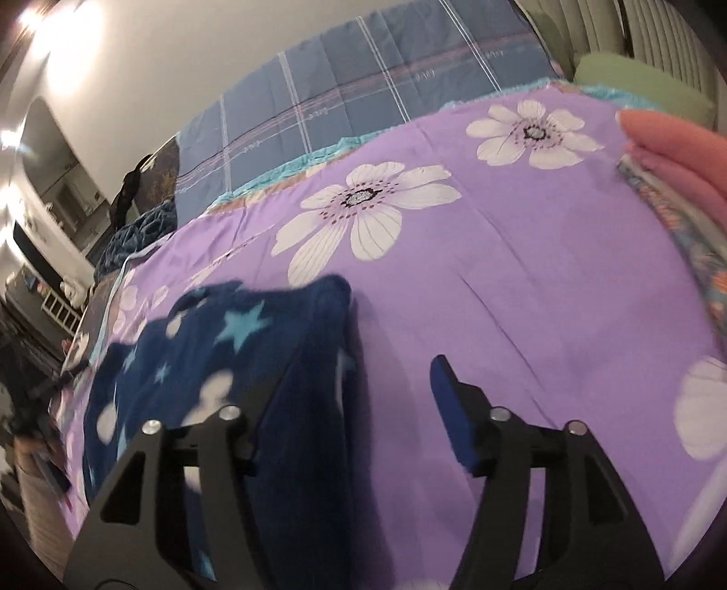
Give me the difference in range between the point at (156, 248) and the point at (355, 323), the first being farther. [cm]
50.2cm
Measure how far the point at (305, 90) and the point at (480, 383) are from each other. [cm]
97.9cm
Could you tell me how far apart the point at (166, 187) and the point at (240, 303) really are in cm?
125.4cm
Tell me by how much the point at (240, 303) is farther from the camera than the point at (480, 383). [cm]
8.1cm
quick check: the point at (131, 311) or the point at (305, 90) closer to cam?
The point at (131, 311)
